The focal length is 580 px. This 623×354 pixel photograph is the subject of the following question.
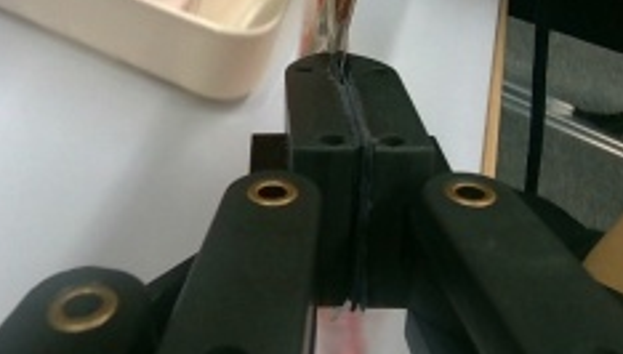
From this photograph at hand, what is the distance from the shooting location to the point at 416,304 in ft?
0.294

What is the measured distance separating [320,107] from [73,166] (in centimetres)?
15.8

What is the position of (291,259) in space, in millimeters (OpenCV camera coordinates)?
(-2, 9, 68)

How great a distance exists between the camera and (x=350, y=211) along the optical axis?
0.306 feet

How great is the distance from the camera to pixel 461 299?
6.7 centimetres

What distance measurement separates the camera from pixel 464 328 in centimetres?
7.4

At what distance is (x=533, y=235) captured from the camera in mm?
72

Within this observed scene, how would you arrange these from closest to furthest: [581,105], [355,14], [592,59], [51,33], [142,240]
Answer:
[142,240] < [51,33] < [355,14] < [581,105] < [592,59]

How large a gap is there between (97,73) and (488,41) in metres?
0.227

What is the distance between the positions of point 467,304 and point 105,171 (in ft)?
0.638

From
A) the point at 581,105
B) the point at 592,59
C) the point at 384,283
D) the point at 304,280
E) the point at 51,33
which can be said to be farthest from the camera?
the point at 592,59

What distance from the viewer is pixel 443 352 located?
0.079 m

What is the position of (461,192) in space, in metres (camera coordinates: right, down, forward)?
(0.021, 0.002, 0.083)

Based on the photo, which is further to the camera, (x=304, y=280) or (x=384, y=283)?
(x=384, y=283)

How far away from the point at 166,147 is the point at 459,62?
177 millimetres

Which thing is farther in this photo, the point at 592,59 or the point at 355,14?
the point at 592,59

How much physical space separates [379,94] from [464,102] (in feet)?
0.694

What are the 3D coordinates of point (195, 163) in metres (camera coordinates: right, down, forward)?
(-0.049, -0.006, 0.244)

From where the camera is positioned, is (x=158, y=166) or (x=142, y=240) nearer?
(x=142, y=240)

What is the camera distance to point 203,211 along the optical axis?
0.764 feet

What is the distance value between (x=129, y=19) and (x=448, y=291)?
0.199 metres

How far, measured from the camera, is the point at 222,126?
259mm

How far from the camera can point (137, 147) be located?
0.242 metres
